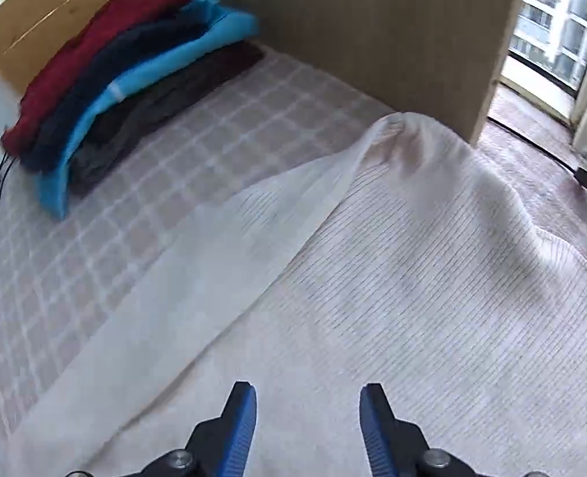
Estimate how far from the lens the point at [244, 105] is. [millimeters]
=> Its depth is about 360 mm.
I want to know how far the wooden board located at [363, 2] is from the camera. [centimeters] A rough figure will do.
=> Maybe 28 cm.
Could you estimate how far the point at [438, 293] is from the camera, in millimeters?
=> Looks like 213 mm.
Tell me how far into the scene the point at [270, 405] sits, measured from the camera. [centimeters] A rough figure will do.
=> Close to 20 cm.
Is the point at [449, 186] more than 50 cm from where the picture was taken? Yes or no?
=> no
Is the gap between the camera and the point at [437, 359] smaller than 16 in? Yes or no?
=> yes
